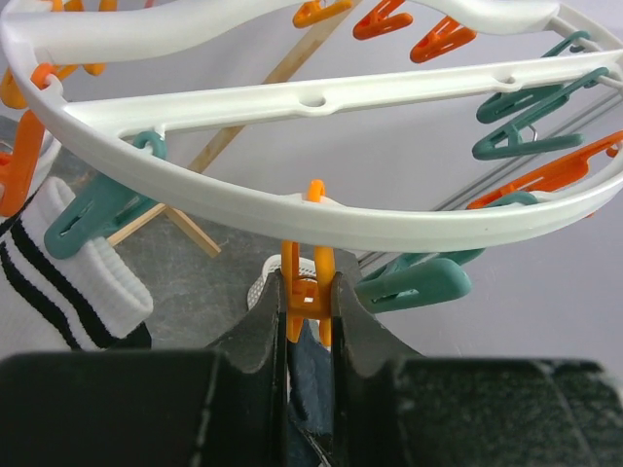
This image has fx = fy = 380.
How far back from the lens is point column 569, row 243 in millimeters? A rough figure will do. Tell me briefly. 831 mm, roughly.
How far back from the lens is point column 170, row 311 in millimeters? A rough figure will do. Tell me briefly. 603 mm, roughly.
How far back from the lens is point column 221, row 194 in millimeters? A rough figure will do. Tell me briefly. 105 mm, roughly.
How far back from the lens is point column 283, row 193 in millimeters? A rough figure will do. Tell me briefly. 880 mm, roughly.
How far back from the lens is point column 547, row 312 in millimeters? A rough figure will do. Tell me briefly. 821 mm, roughly.
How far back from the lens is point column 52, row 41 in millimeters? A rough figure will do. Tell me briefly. 144 mm, roughly.
